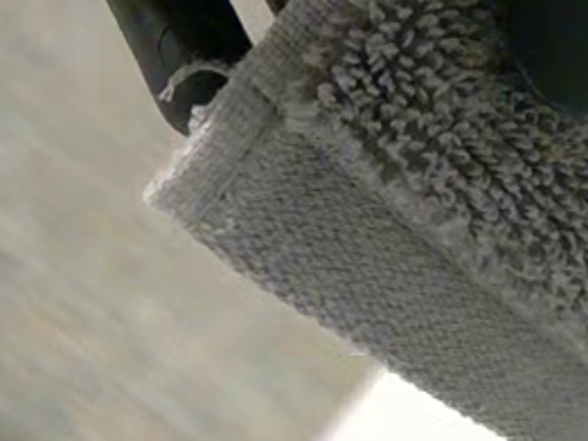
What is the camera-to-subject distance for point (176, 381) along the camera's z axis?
73.0 cm

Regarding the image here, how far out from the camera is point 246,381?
2.406 feet

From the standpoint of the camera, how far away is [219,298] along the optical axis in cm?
72.2

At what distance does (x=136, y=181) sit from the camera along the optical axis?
706 millimetres

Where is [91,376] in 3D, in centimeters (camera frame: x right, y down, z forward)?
(-14.8, 11.5, 72.5)

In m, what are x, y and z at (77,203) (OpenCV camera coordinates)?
(-0.158, -0.015, 0.704)

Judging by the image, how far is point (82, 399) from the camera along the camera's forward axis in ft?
2.386

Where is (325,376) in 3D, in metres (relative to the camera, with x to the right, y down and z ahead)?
(0.028, 0.124, 0.736)

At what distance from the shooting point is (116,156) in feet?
2.297

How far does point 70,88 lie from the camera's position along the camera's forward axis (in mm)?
691

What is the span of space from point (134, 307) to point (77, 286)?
4.4cm

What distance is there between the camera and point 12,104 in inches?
27.15

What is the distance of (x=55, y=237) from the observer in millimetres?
707
